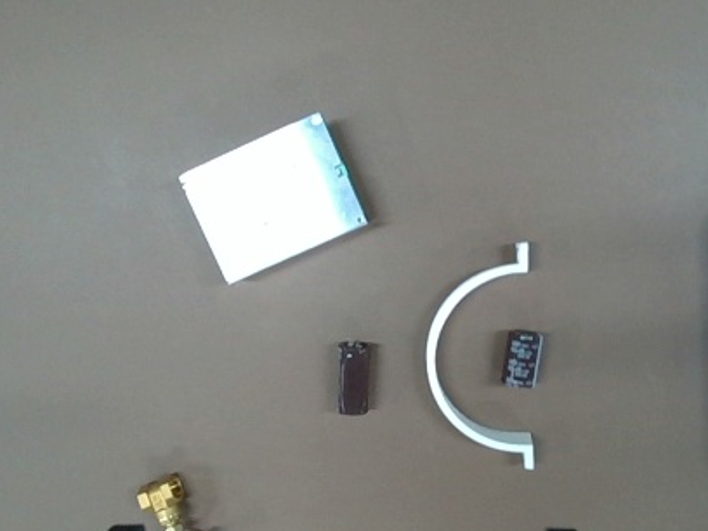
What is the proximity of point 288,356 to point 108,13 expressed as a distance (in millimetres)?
337

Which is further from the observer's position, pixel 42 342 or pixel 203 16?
pixel 42 342

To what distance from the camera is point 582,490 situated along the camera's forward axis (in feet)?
1.96

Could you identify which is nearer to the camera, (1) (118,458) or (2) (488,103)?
(2) (488,103)

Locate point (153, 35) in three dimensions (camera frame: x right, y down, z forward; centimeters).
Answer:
(-17.2, -19.7, 60.2)

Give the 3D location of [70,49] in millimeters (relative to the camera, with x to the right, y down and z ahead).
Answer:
(-247, -187, 610)

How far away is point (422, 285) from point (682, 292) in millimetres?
228

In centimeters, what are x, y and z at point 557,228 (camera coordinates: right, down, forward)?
(17.8, -3.2, 58.1)

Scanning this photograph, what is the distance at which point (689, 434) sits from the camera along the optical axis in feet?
1.91

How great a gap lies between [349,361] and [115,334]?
0.22 meters

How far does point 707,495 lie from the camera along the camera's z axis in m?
0.58

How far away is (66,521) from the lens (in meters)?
0.65

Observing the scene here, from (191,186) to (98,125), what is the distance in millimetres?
116

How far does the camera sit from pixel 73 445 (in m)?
0.64

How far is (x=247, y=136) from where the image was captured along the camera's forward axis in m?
0.60

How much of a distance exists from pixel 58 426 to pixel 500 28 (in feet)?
1.77

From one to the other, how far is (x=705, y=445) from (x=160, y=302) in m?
0.51

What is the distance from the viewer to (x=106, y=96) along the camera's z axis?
610mm

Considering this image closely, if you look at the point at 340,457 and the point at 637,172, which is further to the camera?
the point at 340,457

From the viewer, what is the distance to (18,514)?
25.66 inches

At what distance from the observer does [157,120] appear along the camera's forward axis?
23.93 inches
